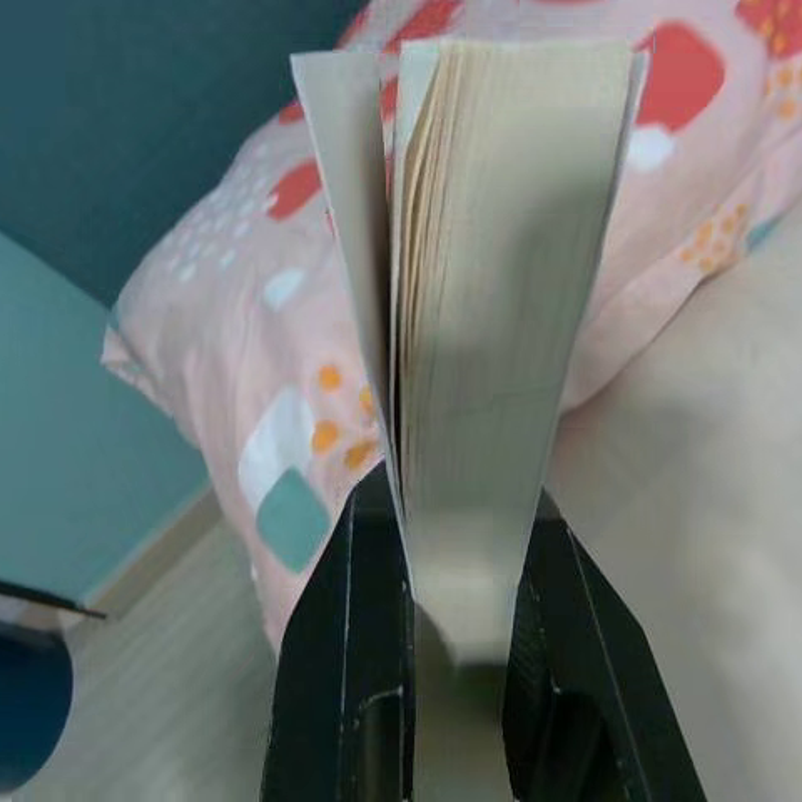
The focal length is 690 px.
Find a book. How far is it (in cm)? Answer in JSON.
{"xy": [470, 246], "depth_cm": 6.1}
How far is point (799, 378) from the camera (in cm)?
31.9
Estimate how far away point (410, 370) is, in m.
0.064
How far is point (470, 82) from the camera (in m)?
0.057
